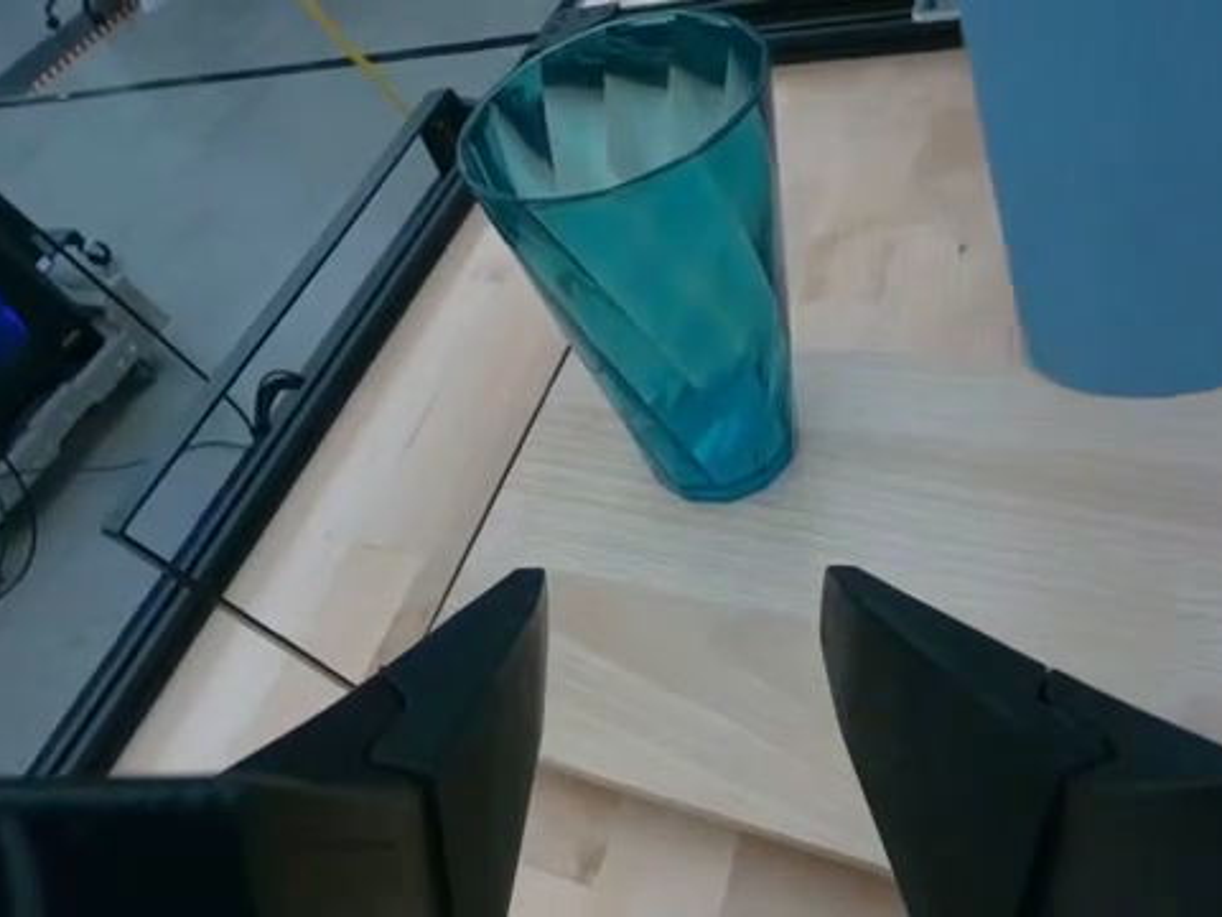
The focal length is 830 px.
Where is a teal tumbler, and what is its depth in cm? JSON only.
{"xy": [619, 136], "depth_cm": 26.7}
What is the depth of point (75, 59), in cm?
400.6
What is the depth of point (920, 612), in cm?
9.0
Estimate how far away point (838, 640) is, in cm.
9.9
